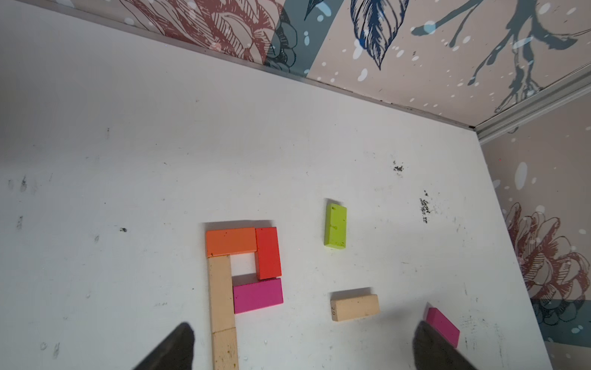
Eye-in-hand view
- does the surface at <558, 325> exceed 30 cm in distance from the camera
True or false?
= true
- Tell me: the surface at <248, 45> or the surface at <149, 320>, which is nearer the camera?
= surface at <149, 320>
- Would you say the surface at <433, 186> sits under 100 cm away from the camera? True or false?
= true
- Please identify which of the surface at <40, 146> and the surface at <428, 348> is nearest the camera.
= surface at <428, 348>
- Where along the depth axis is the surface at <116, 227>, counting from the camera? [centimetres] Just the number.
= 27.9
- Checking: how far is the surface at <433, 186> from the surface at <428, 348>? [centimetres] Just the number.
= 52.0
